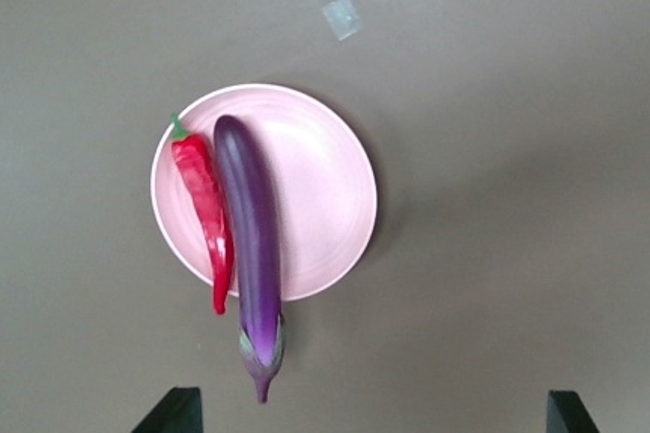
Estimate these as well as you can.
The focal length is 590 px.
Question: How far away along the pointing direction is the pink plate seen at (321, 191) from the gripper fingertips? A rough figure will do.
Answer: 36 cm

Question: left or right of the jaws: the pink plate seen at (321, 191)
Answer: left

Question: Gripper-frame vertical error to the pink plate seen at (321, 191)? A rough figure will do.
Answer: 2 cm up

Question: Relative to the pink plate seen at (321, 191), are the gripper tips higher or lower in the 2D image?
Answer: lower

